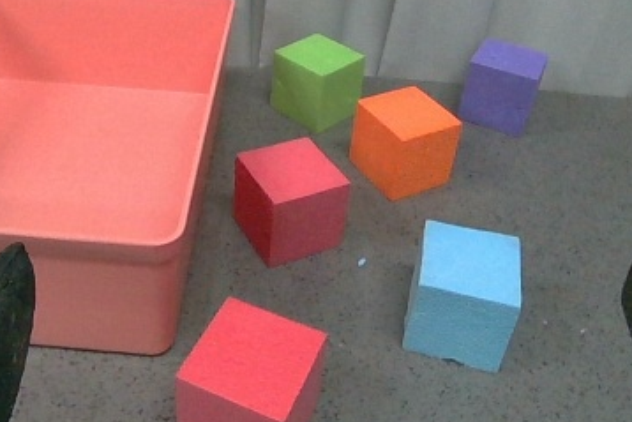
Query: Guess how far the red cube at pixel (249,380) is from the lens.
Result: 34.2cm.
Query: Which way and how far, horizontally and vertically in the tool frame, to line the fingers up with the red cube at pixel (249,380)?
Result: Left by 1.4cm, down by 20.4cm.
